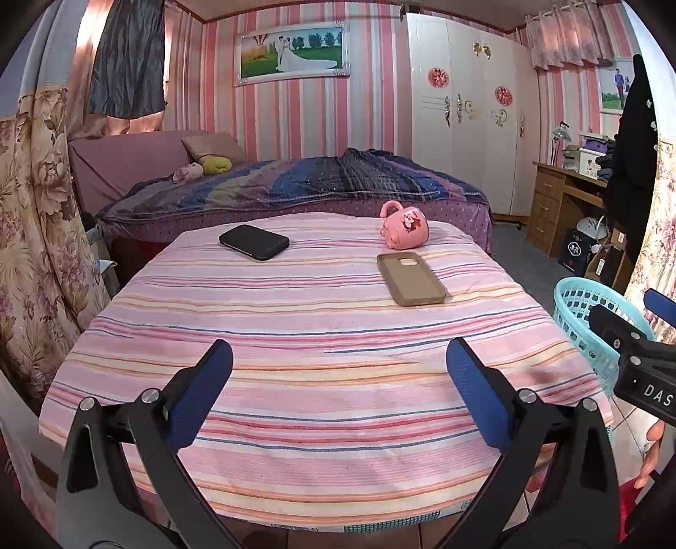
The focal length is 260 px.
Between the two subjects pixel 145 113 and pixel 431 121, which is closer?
pixel 145 113

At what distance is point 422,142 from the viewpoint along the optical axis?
2.092 metres

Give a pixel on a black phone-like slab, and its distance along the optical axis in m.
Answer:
(254, 242), 0.495 m

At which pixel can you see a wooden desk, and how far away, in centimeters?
(557, 199), 145.2 centimeters

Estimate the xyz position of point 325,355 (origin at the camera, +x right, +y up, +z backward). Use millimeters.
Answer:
(-13, -89, -259)

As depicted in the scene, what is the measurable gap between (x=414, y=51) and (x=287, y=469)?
2732 millimetres

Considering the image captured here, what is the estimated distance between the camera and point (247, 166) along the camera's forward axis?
6.687 feet

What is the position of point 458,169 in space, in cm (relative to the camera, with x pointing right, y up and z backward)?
(116.2, 95.0, -219.7)

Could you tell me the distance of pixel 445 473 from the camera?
5.39 inches

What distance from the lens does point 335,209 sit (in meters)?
1.012

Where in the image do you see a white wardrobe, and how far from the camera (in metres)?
(464, 118), 1.963 metres

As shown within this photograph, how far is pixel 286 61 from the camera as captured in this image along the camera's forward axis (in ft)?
7.148

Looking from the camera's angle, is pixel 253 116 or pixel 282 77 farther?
pixel 253 116

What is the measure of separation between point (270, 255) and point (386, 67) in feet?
9.544

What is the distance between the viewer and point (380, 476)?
0.142 meters

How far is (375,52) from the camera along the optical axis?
7.019 ft

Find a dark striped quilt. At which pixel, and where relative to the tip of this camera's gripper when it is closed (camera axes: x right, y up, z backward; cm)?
(295, 186), offset (-17.8, 38.5, -93.6)

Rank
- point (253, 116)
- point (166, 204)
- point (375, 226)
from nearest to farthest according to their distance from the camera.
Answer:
point (375, 226) → point (166, 204) → point (253, 116)

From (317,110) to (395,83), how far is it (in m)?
0.931

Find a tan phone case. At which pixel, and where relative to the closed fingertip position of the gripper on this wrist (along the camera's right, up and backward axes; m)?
(410, 278), offset (0.112, 0.020, -0.261)

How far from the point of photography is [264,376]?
0.231 metres

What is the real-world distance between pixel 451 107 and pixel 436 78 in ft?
1.042

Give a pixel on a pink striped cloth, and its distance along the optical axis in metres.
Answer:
[321, 372], 0.238 metres
